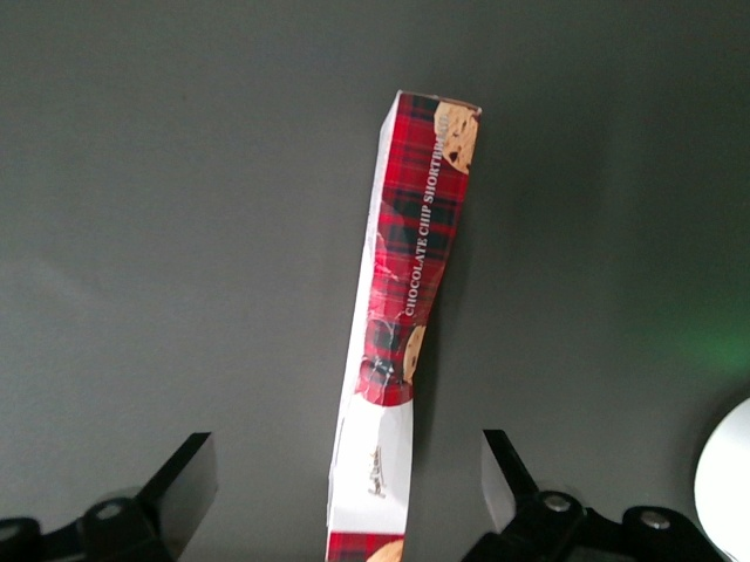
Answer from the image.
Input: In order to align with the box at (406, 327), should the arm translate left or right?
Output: It's right for the box at (406, 327).
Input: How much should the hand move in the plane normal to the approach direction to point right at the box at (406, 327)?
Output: Move the gripper 2.6 cm to the right and 2.4 cm up.
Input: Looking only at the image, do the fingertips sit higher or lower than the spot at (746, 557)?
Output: The fingertips are higher in the image.
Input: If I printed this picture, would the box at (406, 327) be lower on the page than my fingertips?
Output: No.
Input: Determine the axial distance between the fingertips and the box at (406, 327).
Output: The box at (406, 327) is 6.0 cm ahead.
